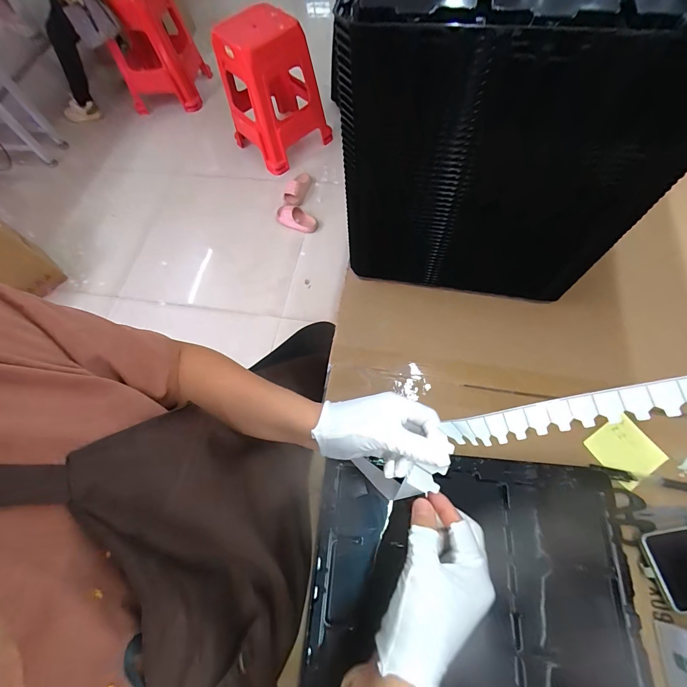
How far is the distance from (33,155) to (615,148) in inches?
94.41

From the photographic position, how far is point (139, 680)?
0.200m

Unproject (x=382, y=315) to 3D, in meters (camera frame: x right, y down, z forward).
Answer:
(0.066, -0.047, 0.573)

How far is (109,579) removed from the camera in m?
0.219

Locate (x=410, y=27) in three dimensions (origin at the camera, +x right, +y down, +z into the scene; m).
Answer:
(0.054, -0.256, 0.275)

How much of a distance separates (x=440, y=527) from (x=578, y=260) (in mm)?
380

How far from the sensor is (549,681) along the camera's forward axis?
33.6 cm

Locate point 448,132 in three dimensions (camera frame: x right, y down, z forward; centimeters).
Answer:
(10.6, -21.4, 34.3)

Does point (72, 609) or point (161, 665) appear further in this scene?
point (161, 665)

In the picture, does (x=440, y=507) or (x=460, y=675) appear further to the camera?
(x=460, y=675)

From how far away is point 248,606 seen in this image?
312mm

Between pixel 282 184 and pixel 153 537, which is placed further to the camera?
pixel 282 184

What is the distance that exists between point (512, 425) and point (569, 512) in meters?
0.156

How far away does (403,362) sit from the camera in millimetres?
540

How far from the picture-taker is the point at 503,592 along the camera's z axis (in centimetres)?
37.2

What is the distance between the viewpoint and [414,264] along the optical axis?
542mm

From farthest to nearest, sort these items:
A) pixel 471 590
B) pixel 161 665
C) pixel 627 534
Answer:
pixel 627 534, pixel 471 590, pixel 161 665

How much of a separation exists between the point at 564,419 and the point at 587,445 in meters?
0.186

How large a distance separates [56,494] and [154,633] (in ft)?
0.349

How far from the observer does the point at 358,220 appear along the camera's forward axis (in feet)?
1.578

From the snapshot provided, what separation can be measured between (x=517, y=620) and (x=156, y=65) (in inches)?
88.79

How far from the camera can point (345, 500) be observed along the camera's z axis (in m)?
0.423

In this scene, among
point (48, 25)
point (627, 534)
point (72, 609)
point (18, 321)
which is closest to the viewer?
point (72, 609)
